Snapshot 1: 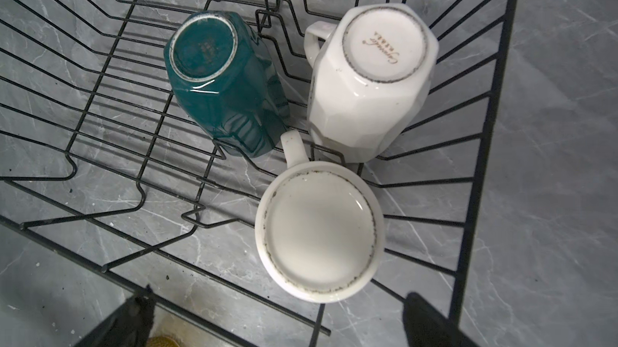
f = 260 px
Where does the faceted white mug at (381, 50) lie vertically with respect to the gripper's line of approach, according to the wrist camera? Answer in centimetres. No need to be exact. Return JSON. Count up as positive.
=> {"up_cm": 7}
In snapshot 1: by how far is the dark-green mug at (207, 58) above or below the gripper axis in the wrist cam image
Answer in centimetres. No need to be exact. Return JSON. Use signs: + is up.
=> {"up_cm": 7}
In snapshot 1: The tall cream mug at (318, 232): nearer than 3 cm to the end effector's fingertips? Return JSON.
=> {"result": false}
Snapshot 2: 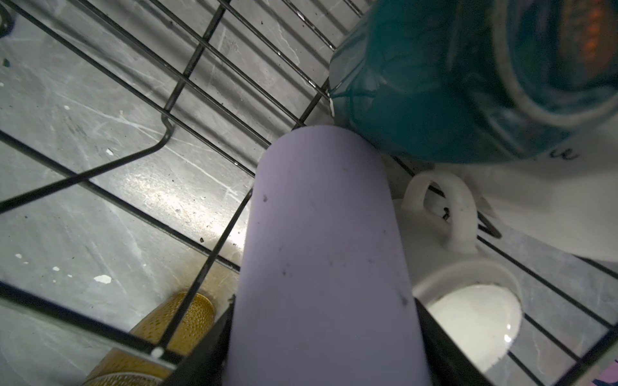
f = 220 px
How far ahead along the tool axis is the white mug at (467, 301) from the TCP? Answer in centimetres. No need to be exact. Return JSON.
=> {"result_cm": 1}
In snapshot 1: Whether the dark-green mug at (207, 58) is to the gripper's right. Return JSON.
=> {"result": false}
